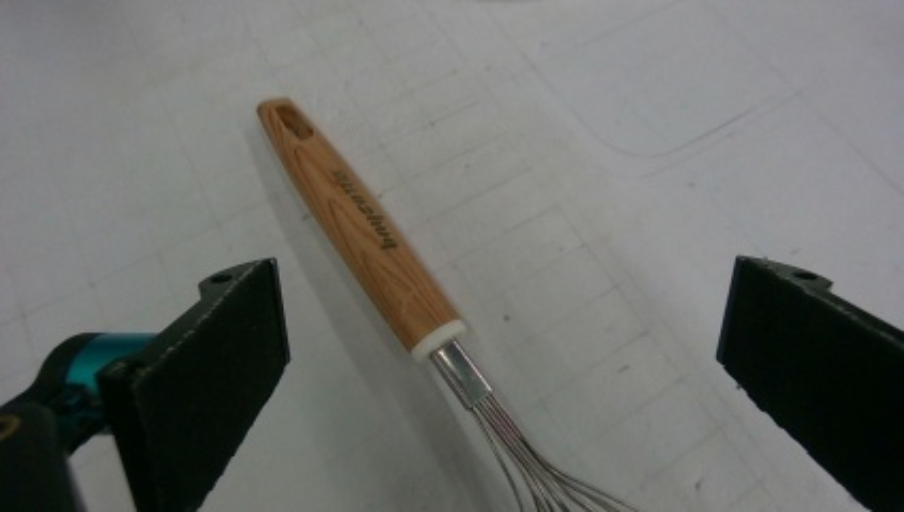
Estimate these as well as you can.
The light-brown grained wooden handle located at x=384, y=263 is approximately 1.9 centimetres in width.
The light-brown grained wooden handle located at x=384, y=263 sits 14.8 centimetres from the camera.
